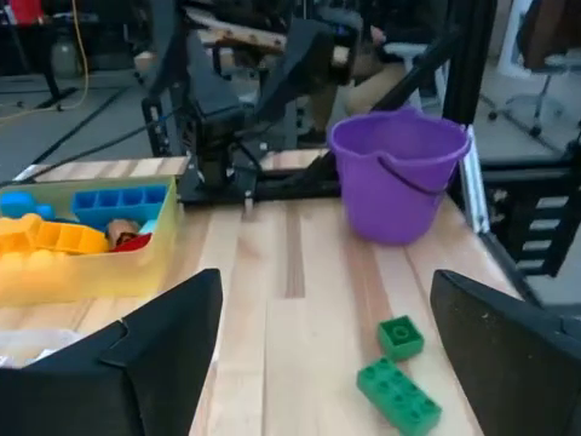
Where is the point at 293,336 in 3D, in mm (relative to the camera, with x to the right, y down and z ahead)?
(3, 119, 393)

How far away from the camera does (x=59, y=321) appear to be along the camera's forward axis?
1.398 feet

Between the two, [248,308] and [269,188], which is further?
[269,188]

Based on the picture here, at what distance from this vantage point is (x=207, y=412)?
329 millimetres

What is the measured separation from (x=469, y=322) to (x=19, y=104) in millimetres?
5347

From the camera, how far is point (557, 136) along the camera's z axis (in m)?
2.727

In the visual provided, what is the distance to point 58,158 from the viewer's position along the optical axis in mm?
3054

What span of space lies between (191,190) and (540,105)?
3.410m

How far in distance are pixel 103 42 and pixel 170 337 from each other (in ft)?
17.604

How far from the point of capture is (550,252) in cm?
66.4

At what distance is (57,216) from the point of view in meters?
0.570

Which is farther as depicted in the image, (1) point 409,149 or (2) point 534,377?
(1) point 409,149

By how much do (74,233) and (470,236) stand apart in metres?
0.511

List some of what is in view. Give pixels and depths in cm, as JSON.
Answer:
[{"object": "purple cup", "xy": [401, 171], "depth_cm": 41.1}]

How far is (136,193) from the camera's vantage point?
21.50 inches

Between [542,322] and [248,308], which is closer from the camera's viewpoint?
[542,322]

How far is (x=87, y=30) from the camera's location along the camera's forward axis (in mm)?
4413

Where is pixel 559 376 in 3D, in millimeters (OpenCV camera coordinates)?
(43, 25, 61)
